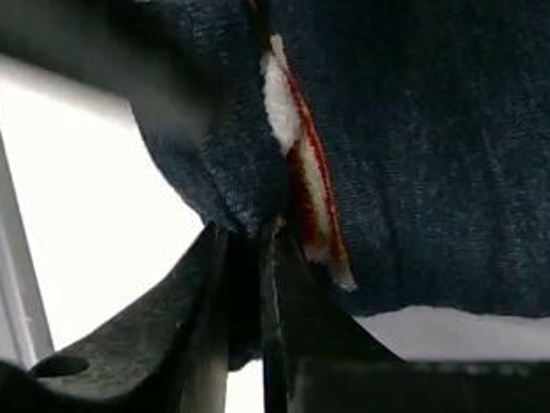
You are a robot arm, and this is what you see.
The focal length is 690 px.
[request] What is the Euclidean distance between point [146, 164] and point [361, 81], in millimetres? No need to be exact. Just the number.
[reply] 92
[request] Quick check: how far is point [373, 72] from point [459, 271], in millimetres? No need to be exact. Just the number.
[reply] 39
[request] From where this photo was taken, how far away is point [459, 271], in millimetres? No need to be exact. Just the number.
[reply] 126
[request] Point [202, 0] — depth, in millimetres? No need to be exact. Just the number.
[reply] 133
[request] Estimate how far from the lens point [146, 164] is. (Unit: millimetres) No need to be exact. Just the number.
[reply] 201
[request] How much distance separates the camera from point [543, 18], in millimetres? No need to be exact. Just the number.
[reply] 105
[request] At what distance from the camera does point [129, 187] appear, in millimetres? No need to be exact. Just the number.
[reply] 210
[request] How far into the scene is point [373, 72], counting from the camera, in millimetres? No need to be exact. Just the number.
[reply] 124
